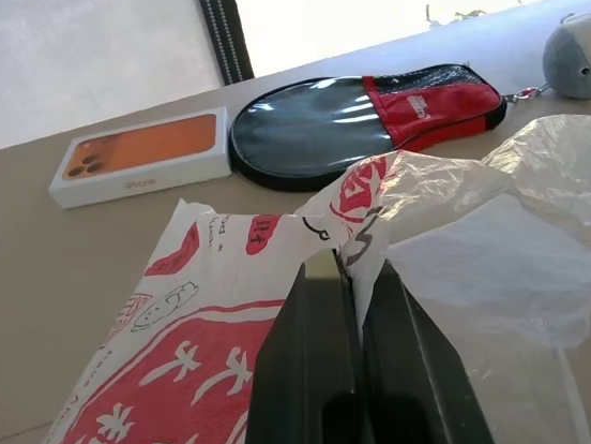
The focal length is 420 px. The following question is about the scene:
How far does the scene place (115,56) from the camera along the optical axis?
0.757m

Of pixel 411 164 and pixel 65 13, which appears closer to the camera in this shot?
pixel 411 164

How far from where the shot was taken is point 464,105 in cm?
39.5

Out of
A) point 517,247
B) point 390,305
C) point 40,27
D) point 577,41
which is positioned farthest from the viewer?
point 40,27

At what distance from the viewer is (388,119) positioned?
1.347 feet

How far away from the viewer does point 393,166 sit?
11.3 cm

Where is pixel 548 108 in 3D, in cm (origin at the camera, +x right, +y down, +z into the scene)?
(24.2, -10.8, 39.9)

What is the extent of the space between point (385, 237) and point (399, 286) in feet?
0.039

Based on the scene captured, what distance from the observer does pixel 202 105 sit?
0.519 metres

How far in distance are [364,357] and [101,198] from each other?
41.4 cm

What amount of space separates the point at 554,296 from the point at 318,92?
407 millimetres

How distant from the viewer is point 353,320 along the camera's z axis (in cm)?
7.1

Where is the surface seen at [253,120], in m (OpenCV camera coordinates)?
(-0.045, -0.108, 0.452)

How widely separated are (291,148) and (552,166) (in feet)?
1.038

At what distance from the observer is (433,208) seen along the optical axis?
9.8cm

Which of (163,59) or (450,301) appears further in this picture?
(163,59)

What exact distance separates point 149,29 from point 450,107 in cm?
60.2

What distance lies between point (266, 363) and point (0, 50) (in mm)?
806

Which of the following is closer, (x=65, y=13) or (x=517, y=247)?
(x=517, y=247)

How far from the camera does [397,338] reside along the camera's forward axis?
6.5 cm

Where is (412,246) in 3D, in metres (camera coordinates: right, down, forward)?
(0.026, 0.006, 0.095)

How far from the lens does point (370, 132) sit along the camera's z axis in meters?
0.405

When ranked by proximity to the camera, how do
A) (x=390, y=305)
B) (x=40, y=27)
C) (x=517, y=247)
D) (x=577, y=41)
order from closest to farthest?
(x=390, y=305), (x=517, y=247), (x=577, y=41), (x=40, y=27)
